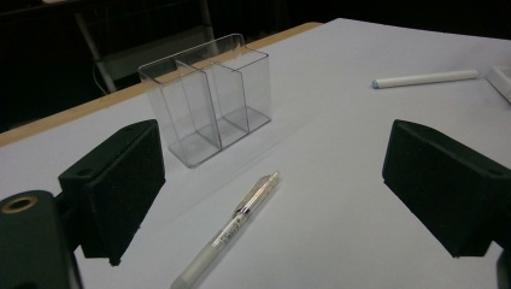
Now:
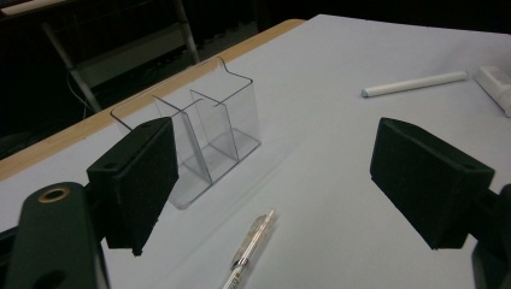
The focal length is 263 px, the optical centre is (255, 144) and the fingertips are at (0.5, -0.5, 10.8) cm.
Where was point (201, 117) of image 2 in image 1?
[218, 95]
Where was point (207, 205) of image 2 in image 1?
[216, 167]
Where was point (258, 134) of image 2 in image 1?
[269, 112]
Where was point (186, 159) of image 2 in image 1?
[200, 128]
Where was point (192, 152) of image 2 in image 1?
[208, 121]
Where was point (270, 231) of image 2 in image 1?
[273, 191]
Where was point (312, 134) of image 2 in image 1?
[321, 116]
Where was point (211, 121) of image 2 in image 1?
[227, 99]
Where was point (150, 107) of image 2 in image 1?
[172, 73]
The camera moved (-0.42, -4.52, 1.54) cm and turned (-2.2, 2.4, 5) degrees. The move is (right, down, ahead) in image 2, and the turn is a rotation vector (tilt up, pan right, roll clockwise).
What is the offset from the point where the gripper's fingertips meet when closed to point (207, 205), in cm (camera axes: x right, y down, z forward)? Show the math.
Same point in image 1: (216, 167)
Lens distortion: small
Without the rotation = (216, 167) rotated by (2.2, -2.4, -5) degrees = (207, 161)
Parallax in y = 161 - 205 = -44 px
Pixels from centre = 161 - 144 = 17 px
Depth = (focal length * move down - pixels from centre * move ahead) / parallax = (263 * (-4.52) - 17 * 1.54) / (-44) = (-1188.76 - 26.18) / (-44) = -1214.94 / (-44) = 27.6 cm
Right of the camera = (x - centre x) * depth / focal length = (207 - 255) * 27.6 / 263 = -5.0 cm
Down from the camera = (y - centre y) * depth / focal length = (205 - 144) * 27.6 / 263 = 6.4 cm
Offset = (right, down, depth) - fingertips = (-5.0, 6.4, 27.6) - (0.5, -0.5, 10.8) = (-5.5, 6.9, 16.8) cm
Would closing now pinch that exact spot? no
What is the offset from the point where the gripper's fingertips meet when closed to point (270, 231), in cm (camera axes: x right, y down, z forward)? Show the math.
Same point in image 1: (273, 191)
Lens distortion: small
Without the rotation = (273, 191) rotated by (2.2, -2.4, -5) degrees = (265, 179)
Parallax in y = 179 - 231 = -52 px
Pixels from centre = 179 - 144 = 35 px
Depth = (focal length * move down - pixels from centre * move ahead) / parallax = (263 * (-4.52) - 35 * 1.54) / (-52) = (-1188.76 - 53.9) / (-52) = -1242.66 / (-52) = 23.9 cm
Right of the camera = (x - centre x) * depth / focal length = (270 - 255) * 23.9 / 263 = 1.4 cm
Down from the camera = (y - centre y) * depth / focal length = (231 - 144) * 23.9 / 263 = 7.9 cm
Offset = (right, down, depth) - fingertips = (1.4, 7.9, 23.9) - (0.5, -0.5, 10.8) = (0.9, 8.4, 13.1) cm
Would closing now pinch that exact spot? no
